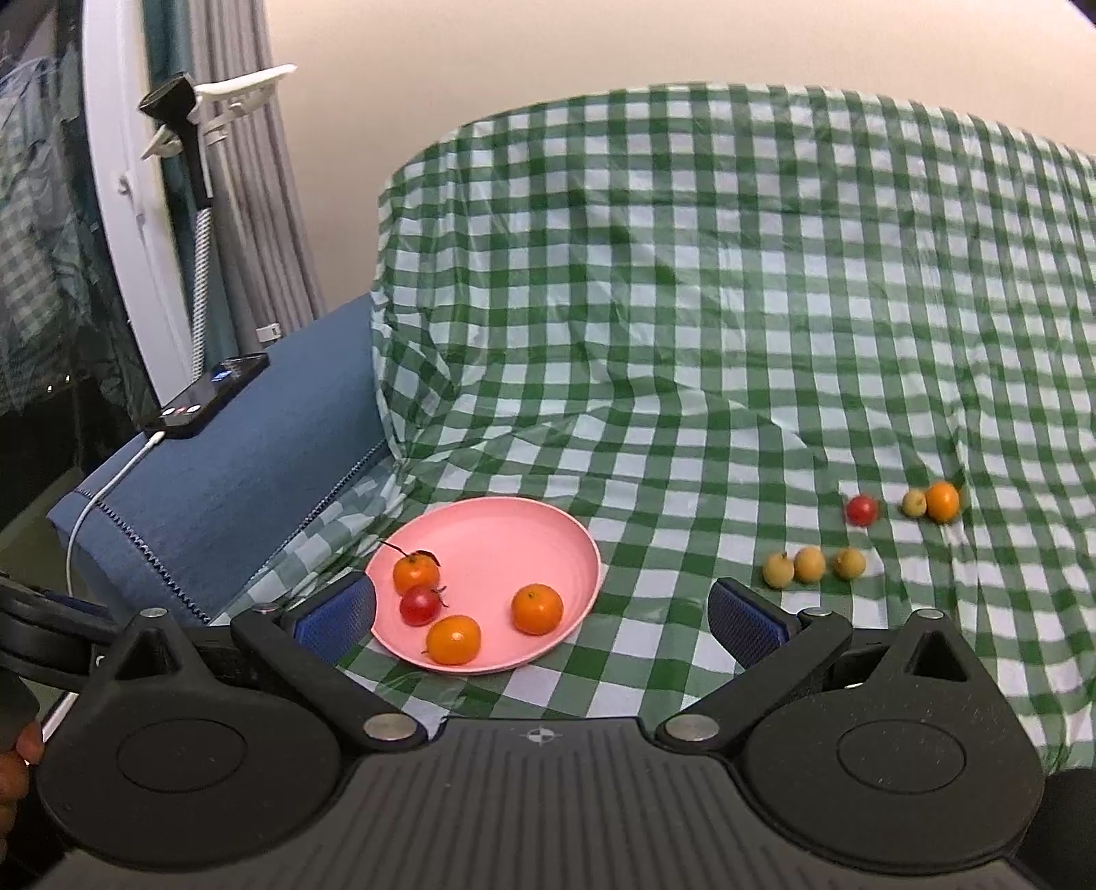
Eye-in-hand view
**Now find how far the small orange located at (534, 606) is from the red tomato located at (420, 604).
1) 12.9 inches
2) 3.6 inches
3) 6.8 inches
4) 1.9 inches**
2

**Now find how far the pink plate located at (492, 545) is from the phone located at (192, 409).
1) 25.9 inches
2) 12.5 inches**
2

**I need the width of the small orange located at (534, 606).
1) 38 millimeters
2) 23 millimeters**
1

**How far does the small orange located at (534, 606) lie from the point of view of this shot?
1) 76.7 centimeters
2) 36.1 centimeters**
2

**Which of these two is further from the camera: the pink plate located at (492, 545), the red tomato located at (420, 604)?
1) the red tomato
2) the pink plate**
2

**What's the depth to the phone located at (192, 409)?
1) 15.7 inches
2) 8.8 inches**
1

